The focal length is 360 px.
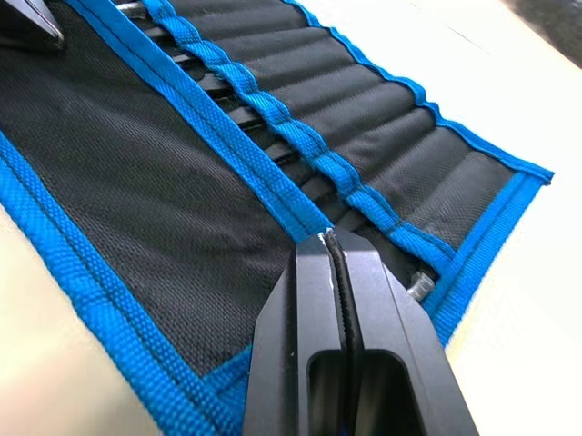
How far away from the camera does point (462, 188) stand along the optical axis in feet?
0.459

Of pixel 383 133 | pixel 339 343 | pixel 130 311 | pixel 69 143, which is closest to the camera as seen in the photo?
pixel 339 343

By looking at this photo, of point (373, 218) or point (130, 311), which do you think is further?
point (373, 218)

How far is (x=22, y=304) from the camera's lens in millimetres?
76

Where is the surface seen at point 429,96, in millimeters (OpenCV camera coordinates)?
(71, -61, 181)

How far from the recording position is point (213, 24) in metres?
0.155

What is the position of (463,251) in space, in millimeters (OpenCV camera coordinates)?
(56, 11, 115)

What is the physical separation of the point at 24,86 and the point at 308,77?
108 mm

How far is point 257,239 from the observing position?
10.4 centimetres

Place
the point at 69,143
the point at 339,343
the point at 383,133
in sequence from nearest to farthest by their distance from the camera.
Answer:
1. the point at 339,343
2. the point at 69,143
3. the point at 383,133

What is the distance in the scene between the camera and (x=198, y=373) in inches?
2.98

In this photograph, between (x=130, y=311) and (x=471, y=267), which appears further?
(x=471, y=267)

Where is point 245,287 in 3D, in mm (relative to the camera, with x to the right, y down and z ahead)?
(-12, 19, 92)

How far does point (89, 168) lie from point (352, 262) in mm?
79

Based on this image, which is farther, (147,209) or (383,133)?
(383,133)

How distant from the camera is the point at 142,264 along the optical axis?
0.088 metres

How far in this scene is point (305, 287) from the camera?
2.62 inches

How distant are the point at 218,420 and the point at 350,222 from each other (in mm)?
68

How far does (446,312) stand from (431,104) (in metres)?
0.115

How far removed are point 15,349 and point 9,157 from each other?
0.169ft

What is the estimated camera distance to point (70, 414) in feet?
0.231

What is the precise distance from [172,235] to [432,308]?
0.075 meters

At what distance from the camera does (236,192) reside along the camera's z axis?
0.112m
